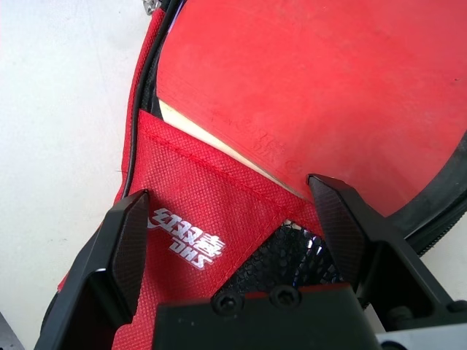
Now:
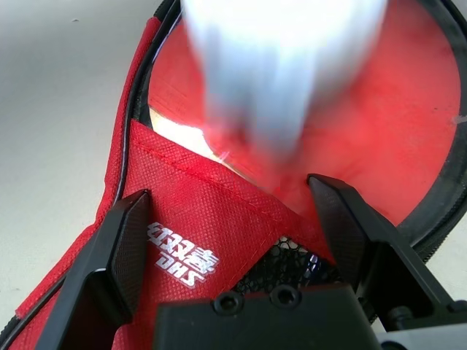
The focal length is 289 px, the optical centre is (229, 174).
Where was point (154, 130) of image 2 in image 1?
[162, 117]
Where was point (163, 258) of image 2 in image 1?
[176, 243]
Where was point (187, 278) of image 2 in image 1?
[197, 261]
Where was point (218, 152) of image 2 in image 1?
[223, 138]
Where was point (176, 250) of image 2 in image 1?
[186, 236]
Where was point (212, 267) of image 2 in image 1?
[219, 251]
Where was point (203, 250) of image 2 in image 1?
[211, 236]
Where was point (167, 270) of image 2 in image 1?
[179, 253]
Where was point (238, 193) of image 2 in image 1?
[242, 181]
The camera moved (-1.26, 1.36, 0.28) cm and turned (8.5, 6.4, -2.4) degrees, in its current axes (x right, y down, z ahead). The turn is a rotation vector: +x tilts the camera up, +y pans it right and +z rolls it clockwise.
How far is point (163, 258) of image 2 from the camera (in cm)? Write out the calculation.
Match in image 1: (176, 243)
Lens distortion: small
Corrected for the turn = (176, 243) rotated by (-8.5, -6.4, 2.4) degrees = (134, 290)
Shift in y = 290 - 258 = 32 px
Pixels from centre = 290 - 174 = 116 px
Depth = (focal length · move down - pixels from centre · move ahead) / shift = (289 · 1.36 - 116 · 0.28) / 32 = (393.04 - 32.48) / 32 = 360.56 / 32 = 11.3 cm
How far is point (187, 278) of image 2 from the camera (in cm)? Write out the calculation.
Match in image 1: (197, 261)
Lens distortion: small
Corrected for the turn = (197, 261) rotated by (-8.5, -6.4, 2.4) degrees = (156, 310)
Shift in y = 310 - 278 = 32 px
Pixels from centre = 310 - 174 = 136 px
Depth = (focal length · move down - pixels from centre · move ahead) / shift = (289 · 1.36 - 136 · 0.28) / 32 = (393.04 - 38.08) / 32 = 354.96 / 32 = 11.1 cm
